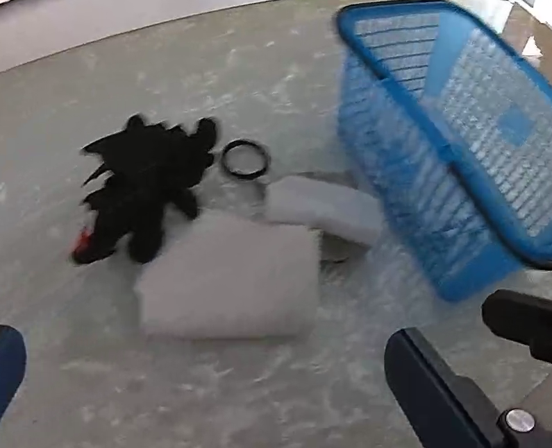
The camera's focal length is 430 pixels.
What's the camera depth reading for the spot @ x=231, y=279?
Approx. 307 mm.
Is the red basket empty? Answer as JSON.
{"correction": "The basket is blue, not red."}
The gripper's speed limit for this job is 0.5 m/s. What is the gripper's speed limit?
The gripper's speed limit is 0.5 m/s.
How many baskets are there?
There is one basket.
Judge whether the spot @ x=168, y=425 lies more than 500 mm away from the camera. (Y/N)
N.
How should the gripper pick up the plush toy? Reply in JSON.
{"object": "plush toy", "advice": "Grip it gently around the body and avoid pulling on its thin parts."}
